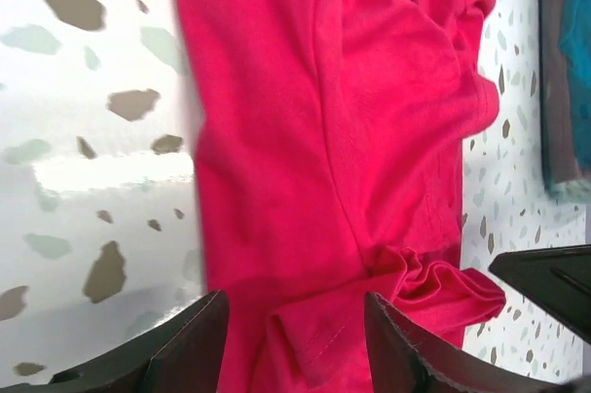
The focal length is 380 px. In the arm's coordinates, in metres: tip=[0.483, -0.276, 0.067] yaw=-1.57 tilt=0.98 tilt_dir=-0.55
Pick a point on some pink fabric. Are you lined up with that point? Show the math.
Pink fabric: at (343, 105)
Spot straight below the gripper: (239, 281)
Gap right in the picture ≈ 0.051 m
Gap up in the picture ≈ 0.090 m
Picture right, in the arm's axes = (cos(yaw), sin(yaw)) = (cos(-1.57), sin(-1.57)) = (0.001, -1.000)
Picture up, in the arm's axes = (-sin(yaw), cos(yaw)) = (1.000, 0.001)
Move = gap right × picture right + gap up × picture up = 0.051 × (0.001, -1.000) + 0.090 × (1.000, 0.001) = (0.090, -0.051) m
Goal = tip + move = (0.483, -0.276) + (0.090, -0.051) = (0.573, -0.327) m
Distance to move = √(0.090² + (-0.051)²) = 0.103 m
Lined up (within 0.02 m)? 0.103 ≥ 0.02, so no
